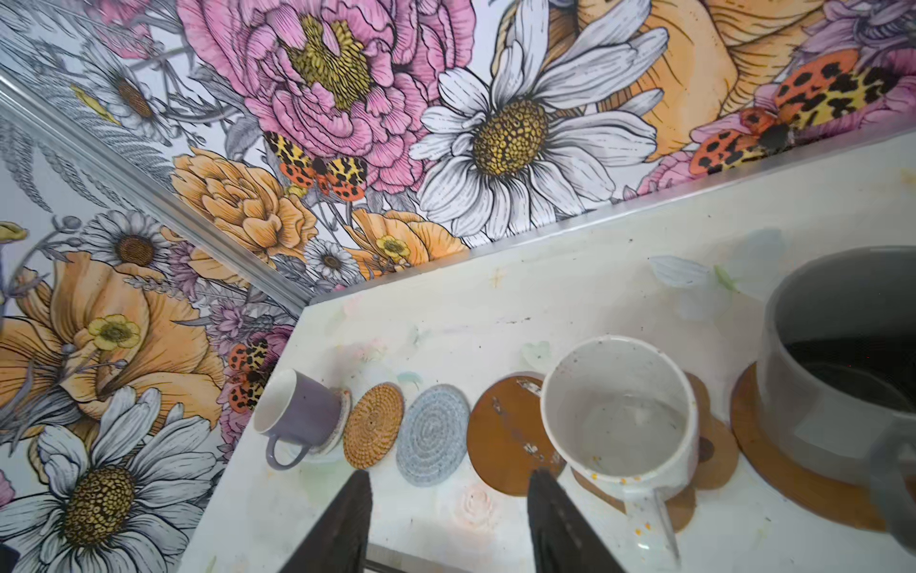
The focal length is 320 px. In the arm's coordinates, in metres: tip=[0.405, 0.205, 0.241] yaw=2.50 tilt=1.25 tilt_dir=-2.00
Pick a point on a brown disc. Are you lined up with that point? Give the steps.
Brown disc: at (793, 476)
Going straight down, the gripper lands at: (611, 556)
Error right in the image ≈ 0.126 m
Error up in the image ≈ 0.032 m
Image right, in the arm's axes = (cos(yaw), sin(yaw)) = (cos(2.50), sin(2.50)) = (-0.801, 0.598)
Image up, in the arm's axes = (-sin(yaw), cos(yaw)) = (-0.598, -0.801)
Move = error right × image right + error up × image up = 0.126 × (-0.801, 0.598) + 0.032 × (-0.598, -0.801) = (-0.120, 0.050) m
New position = tip + move = (0.405, 0.205) + (-0.120, 0.050) = (0.285, 0.255) m
Length of the move = √((-0.120)² + 0.050²) = 0.130 m
Lined up (within 0.02 m)? 0.130 ≥ 0.02, so no
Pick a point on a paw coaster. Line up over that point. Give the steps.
Paw coaster: at (713, 449)
Going straight down, the gripper lands at: (611, 556)
Error right in the image ≈ 0.093 m
Error up in the image ≈ 0.054 m
Image right, in the arm's axes = (cos(yaw), sin(yaw)) = (cos(2.50), sin(2.50)) = (-0.801, 0.598)
Image up, in the arm's axes = (-sin(yaw), cos(yaw)) = (-0.598, -0.801)
Move = error right × image right + error up × image up = 0.093 × (-0.801, 0.598) + 0.054 × (-0.598, -0.801) = (-0.107, 0.012) m
New position = tip + move = (0.405, 0.205) + (-0.107, 0.012) = (0.298, 0.217) m
Length of the move = √((-0.107)² + 0.012²) = 0.108 m
Lined up before the move (within 0.02 m)? 0.108 ≥ 0.02, so no
